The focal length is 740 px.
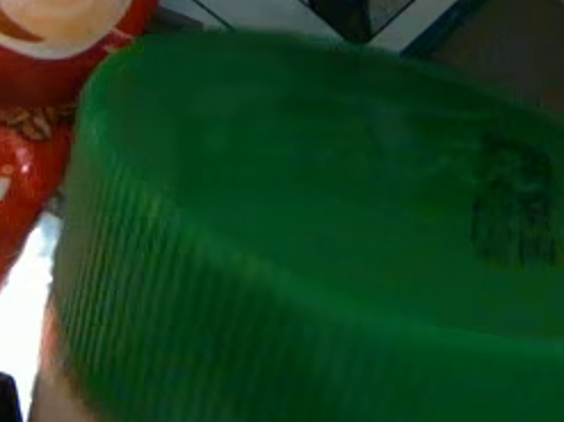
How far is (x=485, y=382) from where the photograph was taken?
60mm

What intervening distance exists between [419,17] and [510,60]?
0.65 inches

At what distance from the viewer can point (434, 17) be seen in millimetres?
100

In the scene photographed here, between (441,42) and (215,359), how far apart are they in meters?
0.061

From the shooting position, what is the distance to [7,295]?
0.378 ft

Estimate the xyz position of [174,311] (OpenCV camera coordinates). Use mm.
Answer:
(-9, 8, 62)

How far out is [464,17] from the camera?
101mm

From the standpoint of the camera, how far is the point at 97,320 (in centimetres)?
6.8

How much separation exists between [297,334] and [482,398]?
0.016 meters

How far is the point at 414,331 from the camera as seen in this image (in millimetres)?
57

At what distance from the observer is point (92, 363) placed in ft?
0.228

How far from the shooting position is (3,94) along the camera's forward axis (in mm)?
85

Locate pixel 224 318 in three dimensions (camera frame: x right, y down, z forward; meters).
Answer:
(-0.005, 0.008, 0.060)

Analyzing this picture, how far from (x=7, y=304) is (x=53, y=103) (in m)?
0.043

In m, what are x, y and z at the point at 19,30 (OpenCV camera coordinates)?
(-0.029, -0.020, 0.080)

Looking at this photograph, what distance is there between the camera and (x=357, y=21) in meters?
0.099
